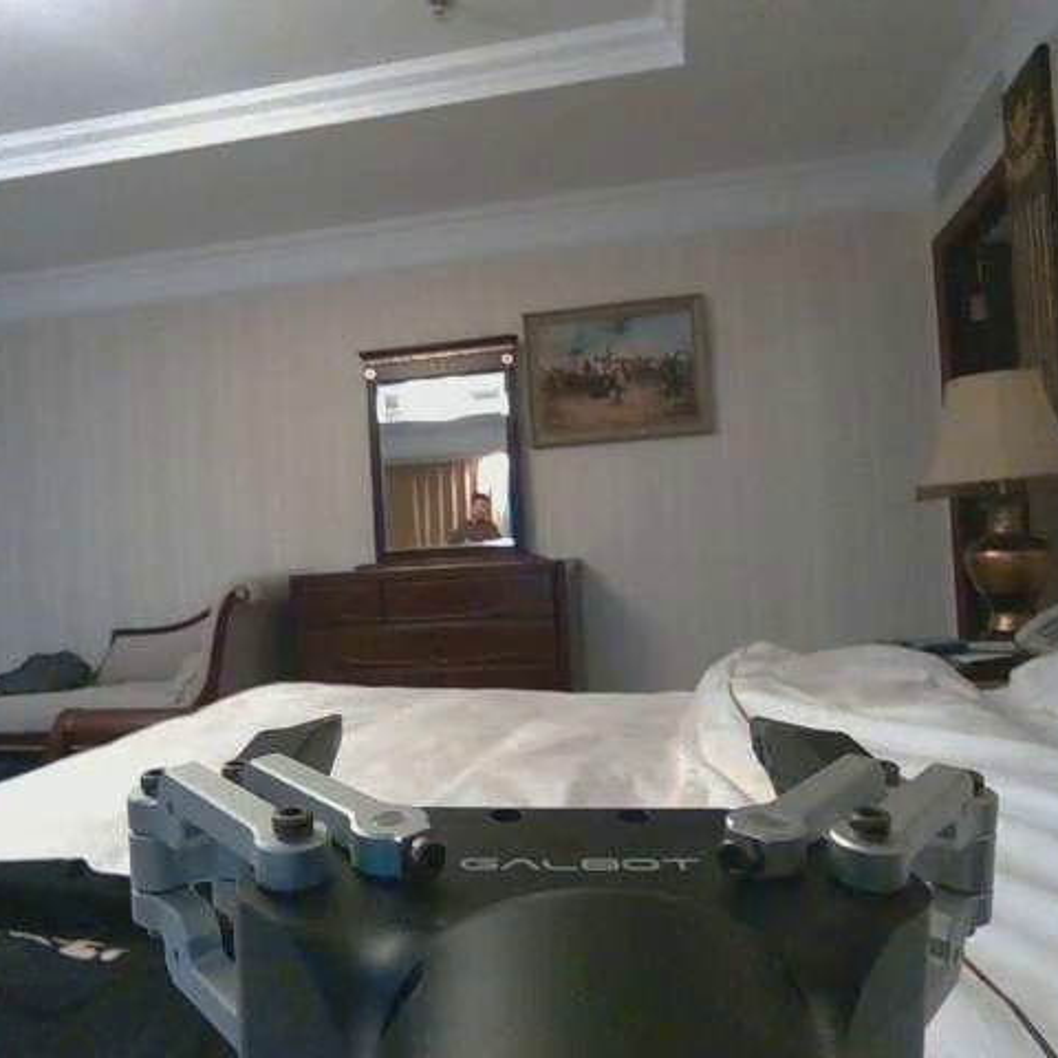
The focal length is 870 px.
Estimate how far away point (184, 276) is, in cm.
422.5
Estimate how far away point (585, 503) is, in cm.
381.4
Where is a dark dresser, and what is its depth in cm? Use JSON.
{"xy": [490, 622], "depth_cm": 338.5}
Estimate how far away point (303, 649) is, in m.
3.56
